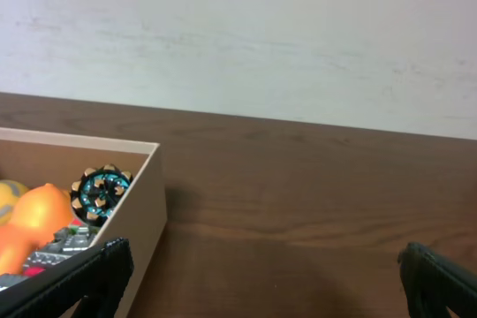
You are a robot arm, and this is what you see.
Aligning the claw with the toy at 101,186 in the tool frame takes 12.8cm left and 4.3cm down.
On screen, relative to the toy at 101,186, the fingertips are lower.
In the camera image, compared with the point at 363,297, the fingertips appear higher.
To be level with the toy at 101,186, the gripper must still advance 12.2cm.
